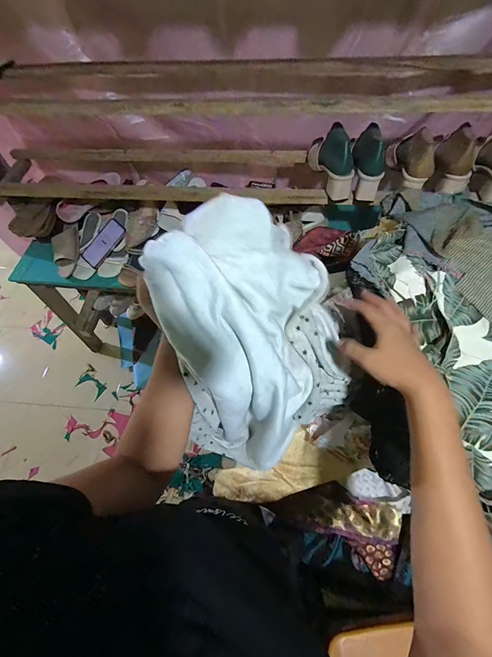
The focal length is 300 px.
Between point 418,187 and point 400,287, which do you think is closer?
point 400,287

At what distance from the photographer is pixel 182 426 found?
1.194 feet

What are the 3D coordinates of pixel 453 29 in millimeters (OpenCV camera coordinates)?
(492, -706, 706)

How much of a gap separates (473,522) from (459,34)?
102.2 centimetres

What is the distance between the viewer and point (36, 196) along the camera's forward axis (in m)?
0.962

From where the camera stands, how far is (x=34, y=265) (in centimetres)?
105.3

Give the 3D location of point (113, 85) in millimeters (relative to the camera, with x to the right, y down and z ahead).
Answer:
(-395, -725, 889)

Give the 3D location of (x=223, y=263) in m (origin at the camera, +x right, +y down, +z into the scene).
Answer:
(-0.018, -0.053, 0.241)

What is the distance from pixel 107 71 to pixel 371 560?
136.7 centimetres

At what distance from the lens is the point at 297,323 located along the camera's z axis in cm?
37.3

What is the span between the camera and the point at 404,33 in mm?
723

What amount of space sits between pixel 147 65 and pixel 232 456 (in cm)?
100.8

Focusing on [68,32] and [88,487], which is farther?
[68,32]

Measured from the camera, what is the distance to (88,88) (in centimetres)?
86.3

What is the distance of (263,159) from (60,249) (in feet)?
2.367

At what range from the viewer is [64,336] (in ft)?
5.366

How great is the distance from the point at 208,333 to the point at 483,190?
2.667ft

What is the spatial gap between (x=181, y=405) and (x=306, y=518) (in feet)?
1.642

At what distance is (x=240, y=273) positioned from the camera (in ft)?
0.812

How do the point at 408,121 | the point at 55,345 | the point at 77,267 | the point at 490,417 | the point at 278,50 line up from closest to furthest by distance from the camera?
the point at 490,417
the point at 278,50
the point at 408,121
the point at 77,267
the point at 55,345

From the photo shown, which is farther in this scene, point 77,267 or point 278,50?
point 77,267

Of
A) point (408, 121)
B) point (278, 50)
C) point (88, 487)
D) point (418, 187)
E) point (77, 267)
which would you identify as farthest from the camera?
point (77, 267)

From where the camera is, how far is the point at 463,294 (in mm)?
456
